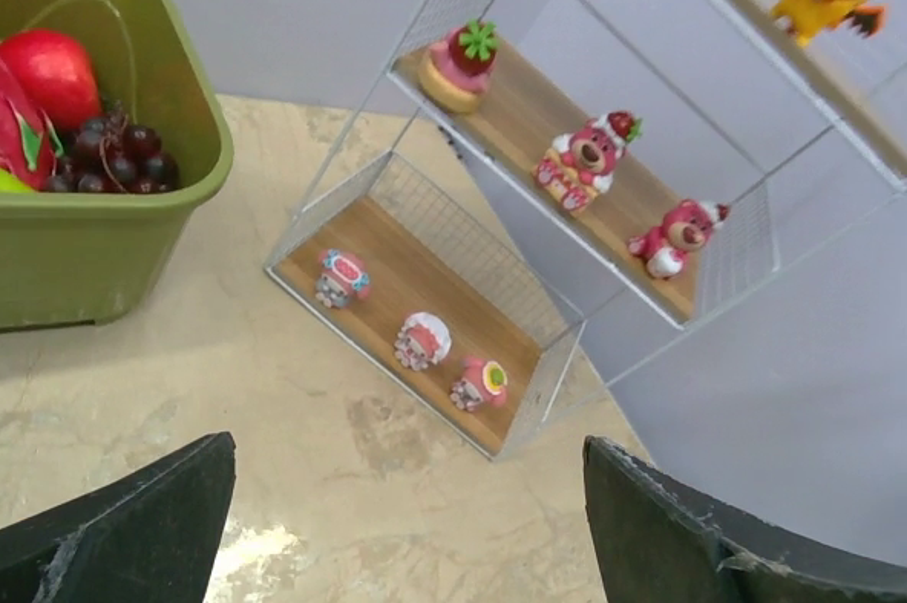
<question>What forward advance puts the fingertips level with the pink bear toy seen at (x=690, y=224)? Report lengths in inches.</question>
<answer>10.6 in</answer>
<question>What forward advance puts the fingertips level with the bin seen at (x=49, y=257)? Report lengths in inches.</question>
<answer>7.7 in</answer>
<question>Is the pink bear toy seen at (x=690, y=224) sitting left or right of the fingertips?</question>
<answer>right</answer>
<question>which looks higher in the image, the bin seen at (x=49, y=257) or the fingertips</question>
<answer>the bin seen at (x=49, y=257)</answer>
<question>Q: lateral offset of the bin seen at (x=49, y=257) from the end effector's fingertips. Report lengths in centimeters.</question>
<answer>left by 22.1 cm</answer>
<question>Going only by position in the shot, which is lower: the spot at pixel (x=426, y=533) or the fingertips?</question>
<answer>the spot at pixel (x=426, y=533)</answer>
